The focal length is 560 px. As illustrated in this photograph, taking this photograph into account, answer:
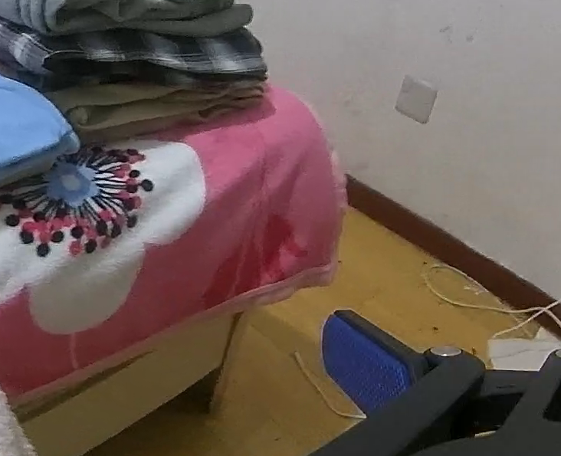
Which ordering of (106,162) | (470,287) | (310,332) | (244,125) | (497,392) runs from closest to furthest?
(497,392)
(106,162)
(244,125)
(310,332)
(470,287)

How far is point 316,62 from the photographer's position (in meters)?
1.323

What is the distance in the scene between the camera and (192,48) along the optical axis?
491mm

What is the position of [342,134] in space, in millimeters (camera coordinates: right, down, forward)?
(149, -217, 1358)

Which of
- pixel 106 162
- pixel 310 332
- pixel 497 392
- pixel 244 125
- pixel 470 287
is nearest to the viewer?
pixel 497 392

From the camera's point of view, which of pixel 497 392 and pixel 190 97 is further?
pixel 190 97

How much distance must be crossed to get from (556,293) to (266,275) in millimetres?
846

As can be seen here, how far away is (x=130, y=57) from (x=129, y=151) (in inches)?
3.16

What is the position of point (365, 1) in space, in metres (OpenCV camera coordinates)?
(0.203, -0.480, 1.189)

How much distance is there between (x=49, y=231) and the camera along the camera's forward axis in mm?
387

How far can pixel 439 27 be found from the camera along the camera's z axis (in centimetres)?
111.6

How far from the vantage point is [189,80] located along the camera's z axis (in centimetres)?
48.3

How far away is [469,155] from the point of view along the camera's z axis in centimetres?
118.3

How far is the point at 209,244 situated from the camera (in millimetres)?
501

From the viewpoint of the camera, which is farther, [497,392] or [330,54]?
[330,54]

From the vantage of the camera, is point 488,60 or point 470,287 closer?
point 488,60

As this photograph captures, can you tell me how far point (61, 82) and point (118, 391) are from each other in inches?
14.30

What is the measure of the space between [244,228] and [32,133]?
22.1cm

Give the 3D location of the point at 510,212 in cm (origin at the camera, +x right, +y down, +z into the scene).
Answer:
(49.4, -2.4, 116.6)

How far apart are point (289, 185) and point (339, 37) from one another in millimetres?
807

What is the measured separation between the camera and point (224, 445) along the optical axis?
826 mm

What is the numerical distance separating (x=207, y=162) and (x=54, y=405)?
0.288 m

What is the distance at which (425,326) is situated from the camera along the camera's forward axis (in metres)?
1.125
